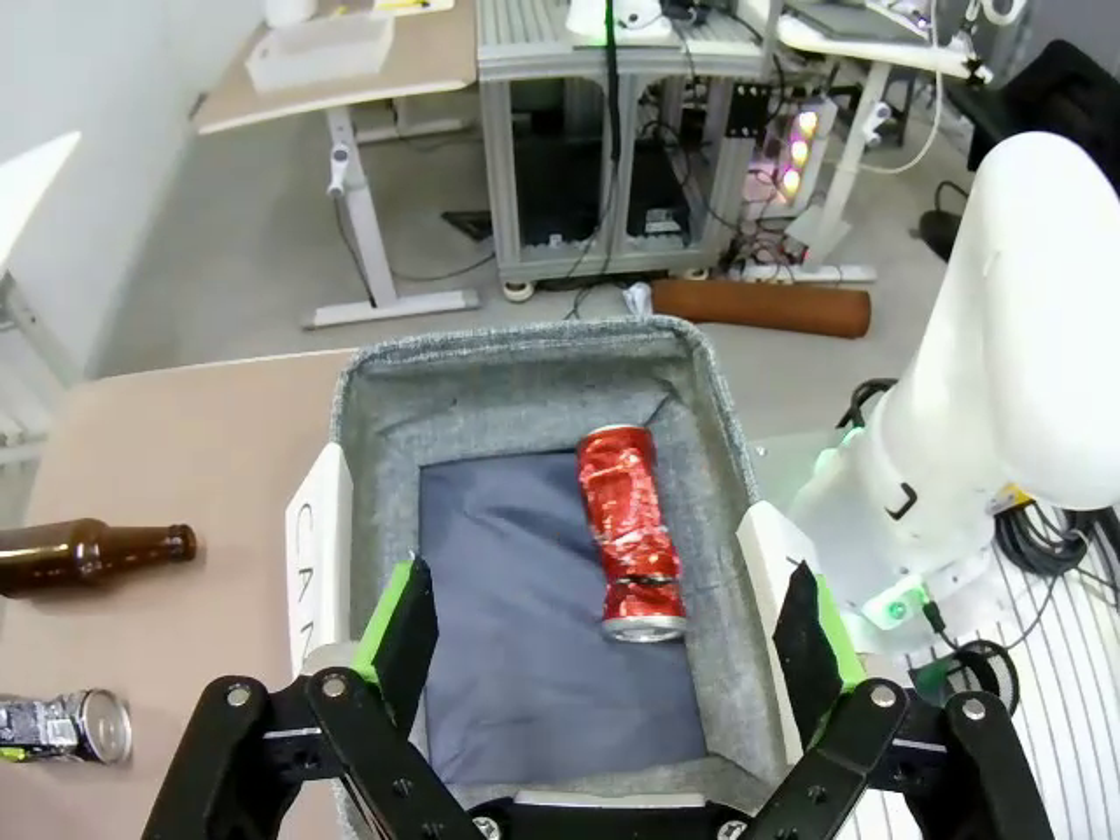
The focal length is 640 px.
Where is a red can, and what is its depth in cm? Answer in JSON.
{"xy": [630, 531], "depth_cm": 36.2}
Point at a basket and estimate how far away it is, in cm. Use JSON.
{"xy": [527, 359], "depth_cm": 38.5}
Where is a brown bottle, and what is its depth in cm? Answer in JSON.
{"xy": [88, 553], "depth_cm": 34.7}
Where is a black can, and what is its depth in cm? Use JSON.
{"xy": [62, 721], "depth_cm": 28.1}
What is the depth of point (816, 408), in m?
1.500
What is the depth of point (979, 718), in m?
0.082
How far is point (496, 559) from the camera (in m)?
0.393
